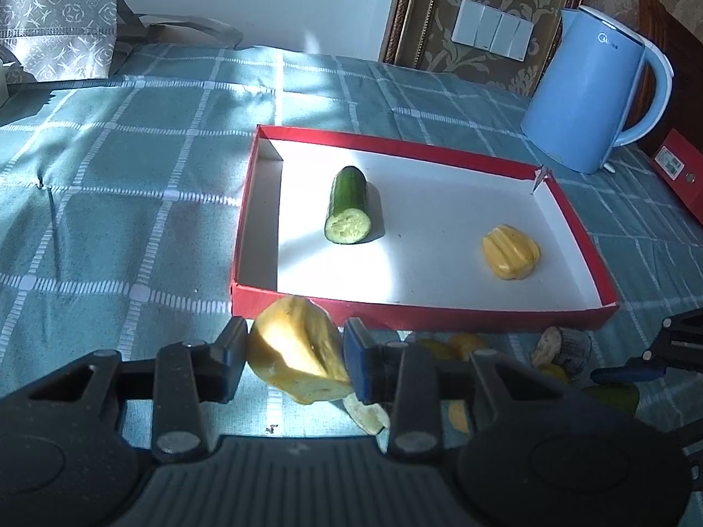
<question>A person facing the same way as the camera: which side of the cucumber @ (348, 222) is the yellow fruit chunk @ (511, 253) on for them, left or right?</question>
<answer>Right.</answer>
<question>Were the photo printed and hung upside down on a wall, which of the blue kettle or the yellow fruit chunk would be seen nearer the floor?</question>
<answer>The blue kettle.</answer>
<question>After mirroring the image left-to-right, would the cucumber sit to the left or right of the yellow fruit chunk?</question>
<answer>Right.</answer>
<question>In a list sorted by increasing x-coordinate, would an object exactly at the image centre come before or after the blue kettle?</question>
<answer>Before.</answer>
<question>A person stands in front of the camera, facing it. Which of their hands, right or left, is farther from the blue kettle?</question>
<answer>Right.</answer>
